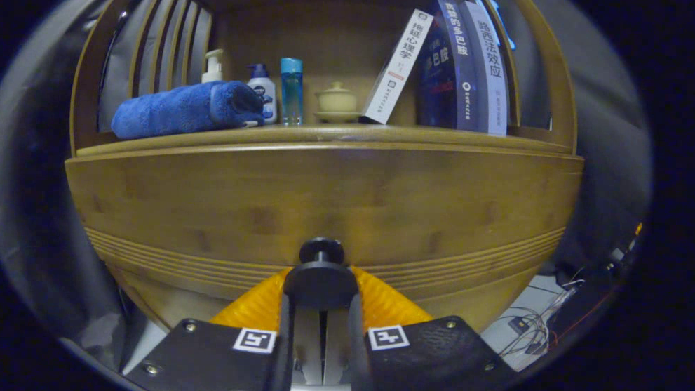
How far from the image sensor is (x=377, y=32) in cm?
39.5

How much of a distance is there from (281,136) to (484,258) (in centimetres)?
17.9

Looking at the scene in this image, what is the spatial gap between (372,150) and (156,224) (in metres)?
0.158

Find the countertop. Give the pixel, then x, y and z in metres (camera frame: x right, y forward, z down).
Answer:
(324,137), at (-0.012, 0.120, -0.035)

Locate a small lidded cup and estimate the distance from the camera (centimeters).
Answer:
(336, 102), 34.7 centimeters

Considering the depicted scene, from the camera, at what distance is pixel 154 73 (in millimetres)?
207

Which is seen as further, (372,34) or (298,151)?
(372,34)

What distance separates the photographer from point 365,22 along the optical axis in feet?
1.253

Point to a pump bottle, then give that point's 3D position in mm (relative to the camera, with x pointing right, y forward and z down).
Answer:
(212, 66), at (-250, 314, -282)

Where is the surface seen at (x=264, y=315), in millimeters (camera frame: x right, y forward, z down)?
(-35, 84, 62)

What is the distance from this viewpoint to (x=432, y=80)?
1.104ft

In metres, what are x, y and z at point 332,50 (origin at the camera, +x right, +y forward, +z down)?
(-0.024, 0.405, -0.361)

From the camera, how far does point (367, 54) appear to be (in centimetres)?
41.6

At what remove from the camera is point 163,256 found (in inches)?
5.05

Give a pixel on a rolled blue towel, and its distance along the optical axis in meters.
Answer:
(184, 109), 0.160 meters

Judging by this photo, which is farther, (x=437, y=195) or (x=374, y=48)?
(x=374, y=48)

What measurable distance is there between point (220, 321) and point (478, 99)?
1.220ft

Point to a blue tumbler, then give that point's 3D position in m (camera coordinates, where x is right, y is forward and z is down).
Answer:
(291, 90), at (-0.094, 0.352, -0.210)

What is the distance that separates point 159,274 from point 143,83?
329 millimetres

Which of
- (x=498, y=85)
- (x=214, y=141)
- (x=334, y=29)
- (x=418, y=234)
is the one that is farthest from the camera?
(x=334, y=29)

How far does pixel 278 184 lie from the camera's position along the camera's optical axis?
0.396ft

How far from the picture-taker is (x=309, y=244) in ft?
0.428
